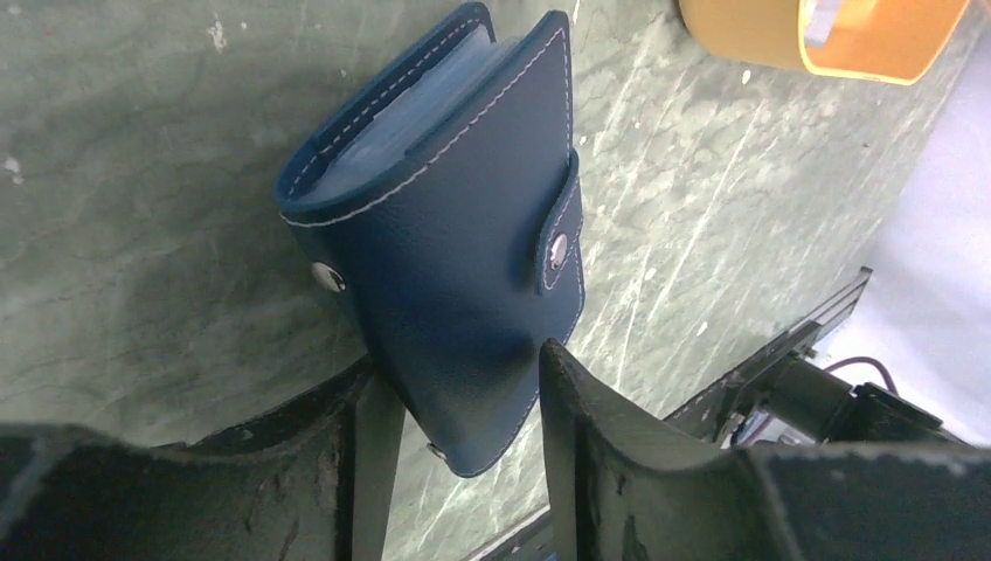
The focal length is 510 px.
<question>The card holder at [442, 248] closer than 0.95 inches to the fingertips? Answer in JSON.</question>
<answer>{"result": false}</answer>
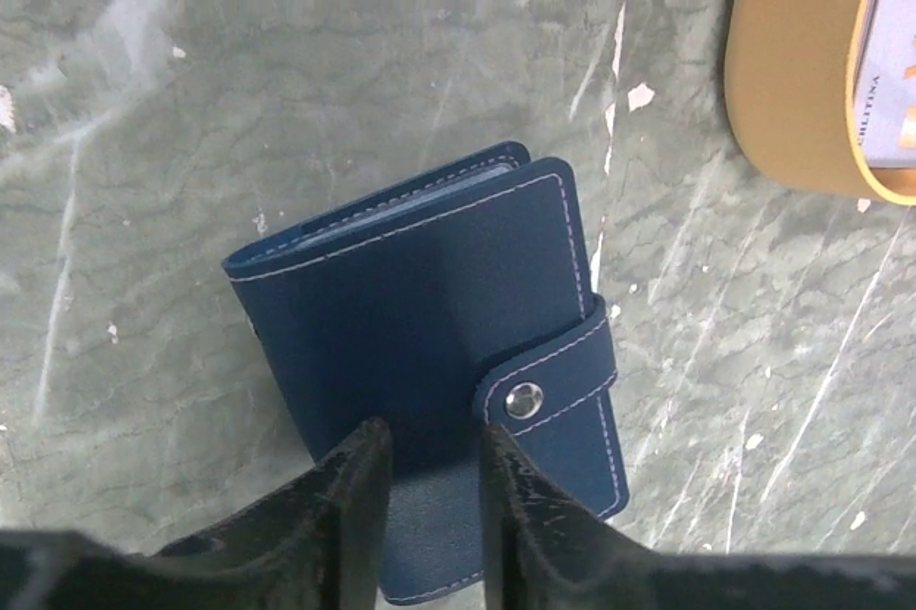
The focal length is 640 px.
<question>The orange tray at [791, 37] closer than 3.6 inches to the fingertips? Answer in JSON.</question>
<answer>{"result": false}</answer>
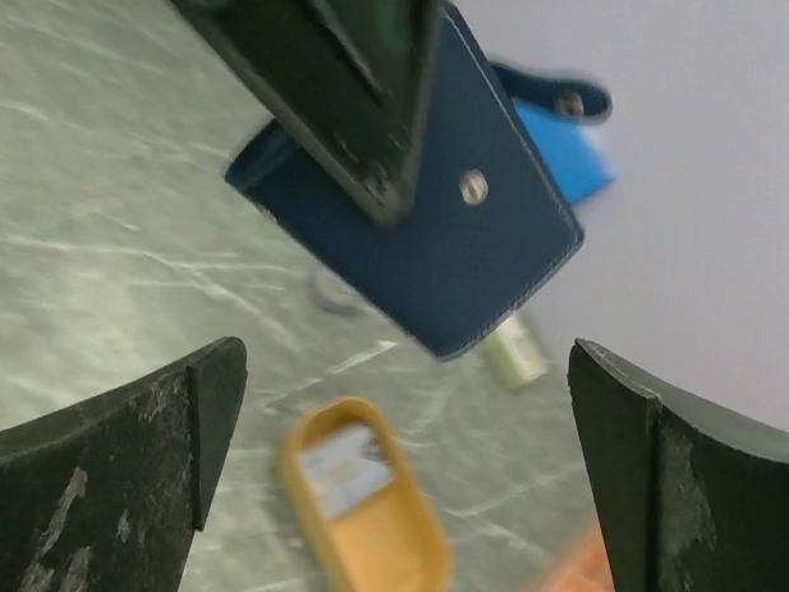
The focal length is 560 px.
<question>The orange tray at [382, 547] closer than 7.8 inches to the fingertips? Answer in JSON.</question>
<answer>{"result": false}</answer>
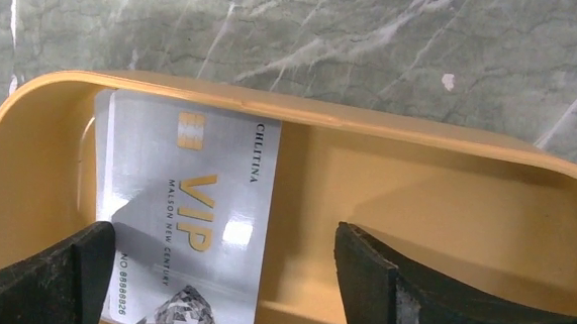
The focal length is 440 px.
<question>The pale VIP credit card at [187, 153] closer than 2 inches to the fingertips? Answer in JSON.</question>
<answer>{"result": true}</answer>
